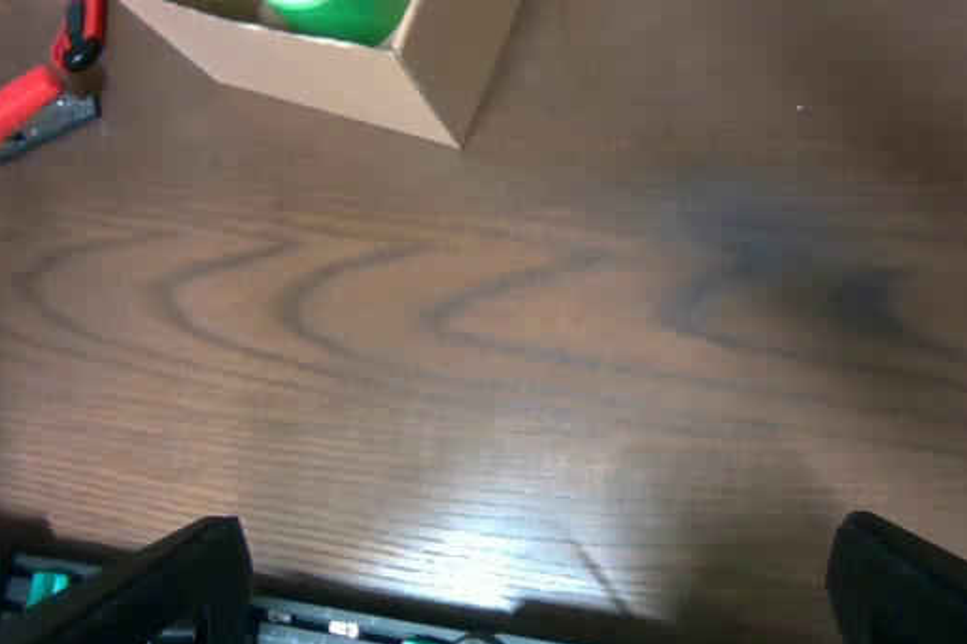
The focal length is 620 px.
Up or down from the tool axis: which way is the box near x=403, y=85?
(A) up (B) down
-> (A)
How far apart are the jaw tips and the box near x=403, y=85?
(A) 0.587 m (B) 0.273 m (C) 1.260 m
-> (B)
